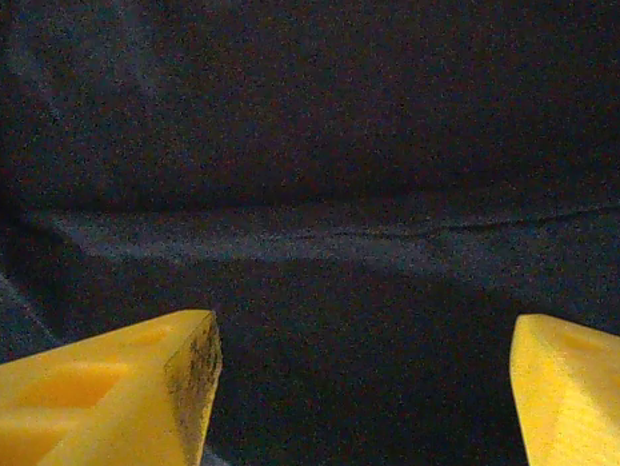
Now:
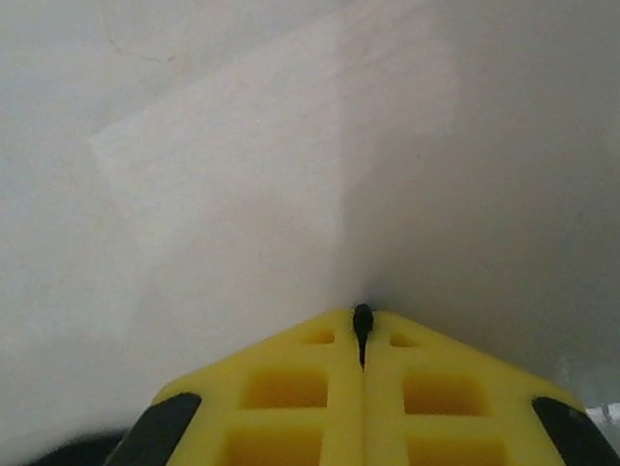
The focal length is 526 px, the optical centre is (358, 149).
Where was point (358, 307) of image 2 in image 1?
on the gripper
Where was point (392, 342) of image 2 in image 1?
on the gripper
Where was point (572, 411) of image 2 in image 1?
on the gripper
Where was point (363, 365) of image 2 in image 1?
on the gripper
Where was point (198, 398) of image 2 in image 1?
on the gripper
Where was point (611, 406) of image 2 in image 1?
out of view
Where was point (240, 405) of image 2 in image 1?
on the gripper
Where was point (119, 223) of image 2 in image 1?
out of view
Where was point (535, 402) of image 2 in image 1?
on the gripper
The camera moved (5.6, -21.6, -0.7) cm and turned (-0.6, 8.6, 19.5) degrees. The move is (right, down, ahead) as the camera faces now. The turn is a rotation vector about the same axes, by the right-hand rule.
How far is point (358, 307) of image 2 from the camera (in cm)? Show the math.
Same point in image 1: it moves with the camera, so can't triangulate
Depth ≈ 9.0 cm
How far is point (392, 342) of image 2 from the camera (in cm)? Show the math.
Same point in image 1: it moves with the camera, so can't triangulate
Depth ≈ 8.0 cm
